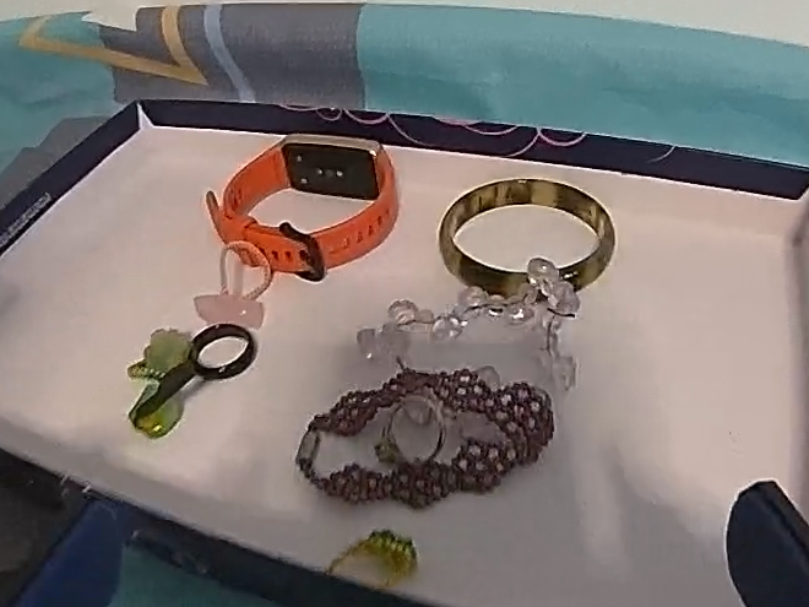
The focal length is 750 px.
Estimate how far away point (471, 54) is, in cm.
34.1
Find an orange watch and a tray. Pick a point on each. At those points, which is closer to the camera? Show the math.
Orange watch: pixel (351, 168), depth ≈ 28.8 cm
Tray: pixel (711, 340), depth ≈ 22.5 cm
Comparison: 22.5 < 28.8
Answer: tray
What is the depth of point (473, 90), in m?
0.348
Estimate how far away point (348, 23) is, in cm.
35.5
